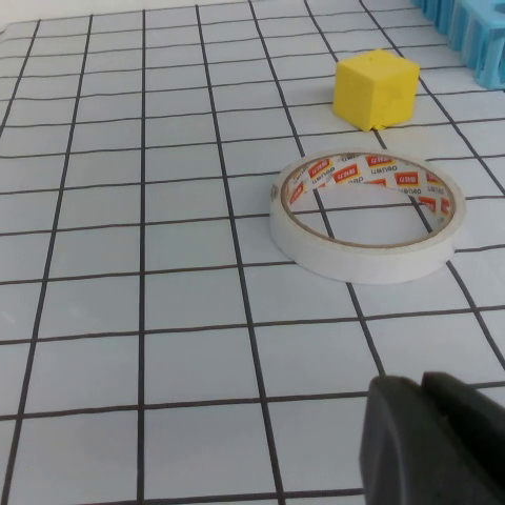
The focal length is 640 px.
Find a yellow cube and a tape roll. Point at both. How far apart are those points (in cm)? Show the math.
Yellow cube: at (375, 88), depth ≈ 40.9 cm
Tape roll: at (335, 258), depth ≈ 31.5 cm
Gap in the image plane ≈ 11.8 cm
Depth gap = 40.9 - 31.5 = 9.4 cm
Distance = √(gap in the image plane² + depth gap²) = √(11.8² + 9.4²) = 15.1 cm
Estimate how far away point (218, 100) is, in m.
0.49
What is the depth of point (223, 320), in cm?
30.5
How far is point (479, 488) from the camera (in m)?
0.08
